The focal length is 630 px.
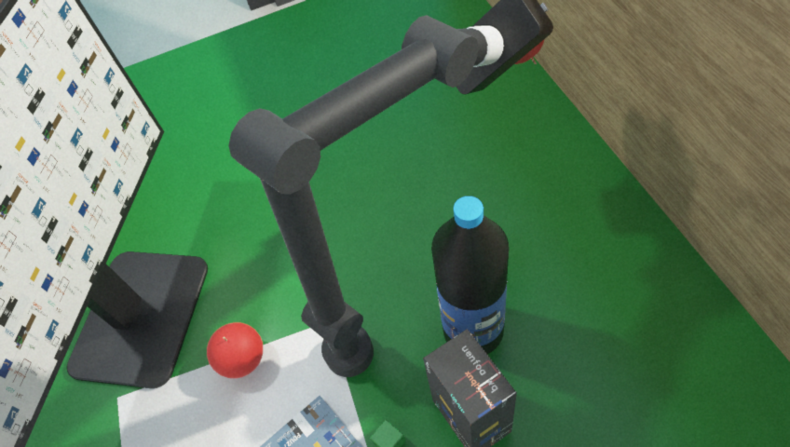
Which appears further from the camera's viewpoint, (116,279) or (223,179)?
(223,179)

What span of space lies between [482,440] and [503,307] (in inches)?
6.51

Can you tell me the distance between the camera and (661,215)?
38.37 inches

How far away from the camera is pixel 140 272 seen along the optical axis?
1.02 m

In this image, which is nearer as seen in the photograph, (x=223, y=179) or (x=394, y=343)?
(x=394, y=343)

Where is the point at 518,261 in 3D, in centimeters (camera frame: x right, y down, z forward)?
(18.9, 5.8, 96.2)

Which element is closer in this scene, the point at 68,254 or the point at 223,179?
the point at 68,254

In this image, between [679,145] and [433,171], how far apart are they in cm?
38.7

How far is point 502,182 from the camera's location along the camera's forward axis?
1044mm

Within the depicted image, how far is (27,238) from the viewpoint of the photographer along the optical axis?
2.425ft

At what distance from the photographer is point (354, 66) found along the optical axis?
4.063 feet

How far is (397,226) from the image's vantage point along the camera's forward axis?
1.02 meters

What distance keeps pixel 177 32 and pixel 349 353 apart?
2006 mm

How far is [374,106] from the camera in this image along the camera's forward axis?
23.03 inches

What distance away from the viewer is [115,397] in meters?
0.92

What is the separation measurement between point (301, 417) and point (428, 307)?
0.24 m

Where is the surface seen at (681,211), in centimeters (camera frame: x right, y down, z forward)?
(42.5, -1.7, 93.2)
